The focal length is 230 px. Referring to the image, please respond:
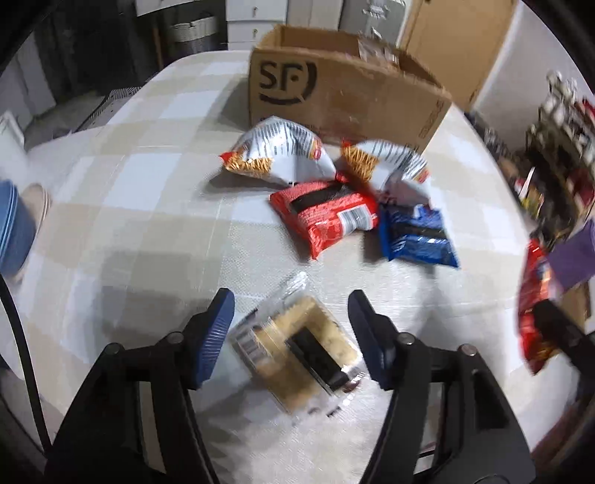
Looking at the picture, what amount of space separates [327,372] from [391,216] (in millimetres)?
117

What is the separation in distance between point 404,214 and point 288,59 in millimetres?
151

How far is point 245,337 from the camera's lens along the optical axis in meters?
0.128

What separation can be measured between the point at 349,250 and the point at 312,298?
1.84 inches

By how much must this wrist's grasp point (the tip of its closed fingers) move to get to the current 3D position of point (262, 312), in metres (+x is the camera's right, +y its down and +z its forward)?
(-0.019, 0.014, 0.007)

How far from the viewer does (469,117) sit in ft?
4.566

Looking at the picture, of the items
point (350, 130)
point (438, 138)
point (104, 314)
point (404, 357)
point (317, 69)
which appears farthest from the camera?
point (438, 138)

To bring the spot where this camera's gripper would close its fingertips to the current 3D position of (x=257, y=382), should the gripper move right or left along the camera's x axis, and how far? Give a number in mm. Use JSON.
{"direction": "left", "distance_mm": 21}

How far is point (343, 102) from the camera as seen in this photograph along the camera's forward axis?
0.558 ft

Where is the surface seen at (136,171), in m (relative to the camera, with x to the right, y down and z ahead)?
(-0.157, -0.064, 0.183)

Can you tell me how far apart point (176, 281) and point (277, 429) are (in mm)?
118

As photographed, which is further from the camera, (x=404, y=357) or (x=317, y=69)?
(x=317, y=69)

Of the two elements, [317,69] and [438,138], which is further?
[438,138]

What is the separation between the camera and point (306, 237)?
0.155 m

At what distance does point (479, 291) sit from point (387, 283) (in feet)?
0.348

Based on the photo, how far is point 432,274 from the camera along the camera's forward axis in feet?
0.532

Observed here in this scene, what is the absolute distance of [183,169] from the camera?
189mm

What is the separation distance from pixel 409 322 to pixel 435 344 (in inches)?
1.19

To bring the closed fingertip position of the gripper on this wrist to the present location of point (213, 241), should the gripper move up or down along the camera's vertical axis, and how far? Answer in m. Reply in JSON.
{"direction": "up", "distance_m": 0.030}

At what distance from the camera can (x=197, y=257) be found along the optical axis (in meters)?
0.150

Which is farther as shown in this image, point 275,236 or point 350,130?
point 350,130

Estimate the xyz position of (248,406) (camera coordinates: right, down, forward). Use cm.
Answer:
(-2.6, 10.3, 10.7)

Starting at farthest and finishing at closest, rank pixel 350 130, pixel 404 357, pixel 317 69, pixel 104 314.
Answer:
pixel 350 130 → pixel 317 69 → pixel 104 314 → pixel 404 357

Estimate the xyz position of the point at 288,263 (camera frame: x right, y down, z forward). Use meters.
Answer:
(-0.003, 0.019, 0.156)

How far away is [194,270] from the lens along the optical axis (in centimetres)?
14.5

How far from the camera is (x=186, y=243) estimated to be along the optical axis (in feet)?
0.506

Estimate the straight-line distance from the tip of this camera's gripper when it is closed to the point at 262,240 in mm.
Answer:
49
